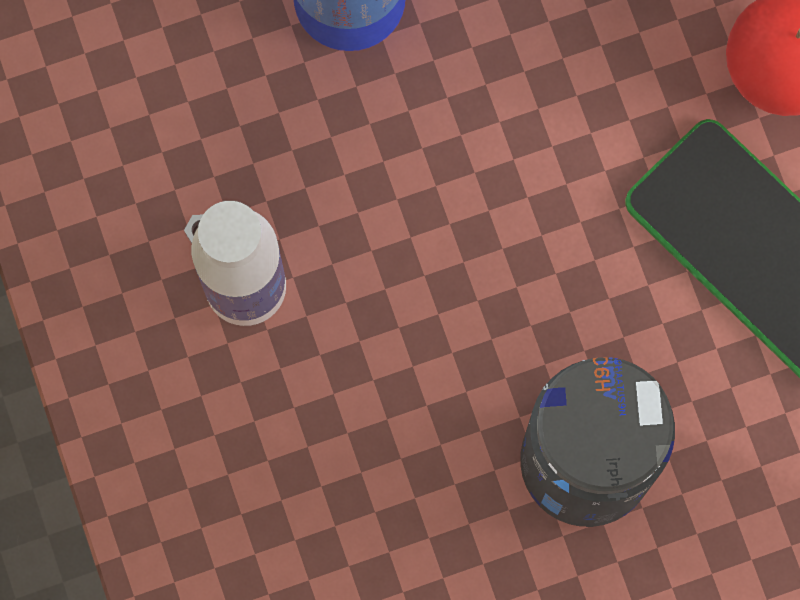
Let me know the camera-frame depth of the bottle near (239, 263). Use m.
1.2m.
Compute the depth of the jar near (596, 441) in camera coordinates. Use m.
1.2m, roughly.
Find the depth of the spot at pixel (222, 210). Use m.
Estimated at 1.2m.
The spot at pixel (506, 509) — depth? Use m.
1.3m or so.
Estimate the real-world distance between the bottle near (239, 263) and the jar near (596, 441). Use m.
About 0.2m, straight-line.
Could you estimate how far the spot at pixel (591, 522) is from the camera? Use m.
1.3m.
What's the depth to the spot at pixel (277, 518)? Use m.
Looks like 1.3m.
